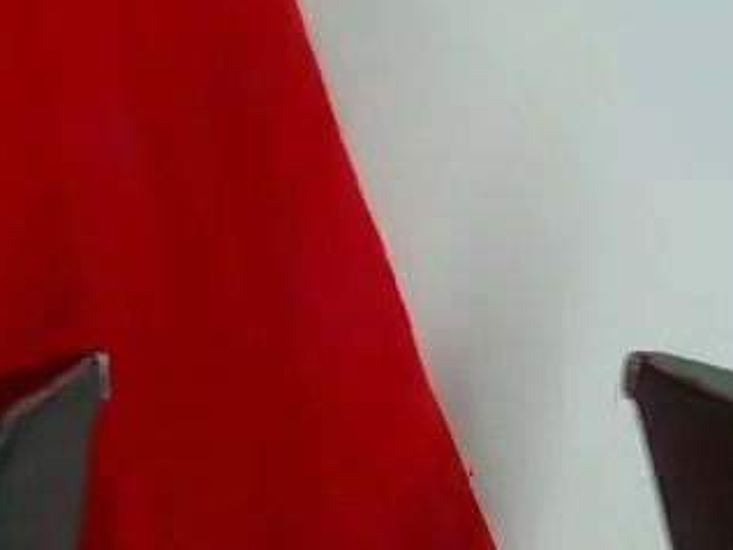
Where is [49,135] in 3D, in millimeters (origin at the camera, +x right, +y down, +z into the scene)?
(-49, -21, 137)

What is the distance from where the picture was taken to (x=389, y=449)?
124mm

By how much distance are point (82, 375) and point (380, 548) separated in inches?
1.77

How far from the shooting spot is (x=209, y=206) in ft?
0.448

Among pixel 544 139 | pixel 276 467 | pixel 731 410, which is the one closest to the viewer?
pixel 731 410

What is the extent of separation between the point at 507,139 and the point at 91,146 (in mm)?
68

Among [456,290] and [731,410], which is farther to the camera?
[456,290]

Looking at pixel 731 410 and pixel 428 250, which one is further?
pixel 428 250

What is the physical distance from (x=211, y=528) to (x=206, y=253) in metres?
0.040

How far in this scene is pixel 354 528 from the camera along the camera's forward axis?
4.63 inches

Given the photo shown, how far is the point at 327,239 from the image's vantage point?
0.452ft

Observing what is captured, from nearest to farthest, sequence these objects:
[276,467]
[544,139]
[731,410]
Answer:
[731,410] → [276,467] → [544,139]

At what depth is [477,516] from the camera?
12.2 cm

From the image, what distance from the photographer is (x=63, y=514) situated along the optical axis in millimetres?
83

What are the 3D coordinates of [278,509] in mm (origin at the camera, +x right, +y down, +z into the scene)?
(-11, 31, 117)

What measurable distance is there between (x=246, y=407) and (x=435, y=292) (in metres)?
0.035

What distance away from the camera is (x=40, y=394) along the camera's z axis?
3.08 inches

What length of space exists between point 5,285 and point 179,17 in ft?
0.175

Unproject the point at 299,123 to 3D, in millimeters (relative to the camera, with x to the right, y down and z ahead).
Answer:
(-11, -24, 146)

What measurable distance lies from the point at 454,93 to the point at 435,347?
4.8 cm

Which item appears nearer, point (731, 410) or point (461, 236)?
point (731, 410)

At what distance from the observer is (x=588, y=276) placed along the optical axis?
0.146 m

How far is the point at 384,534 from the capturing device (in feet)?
0.386
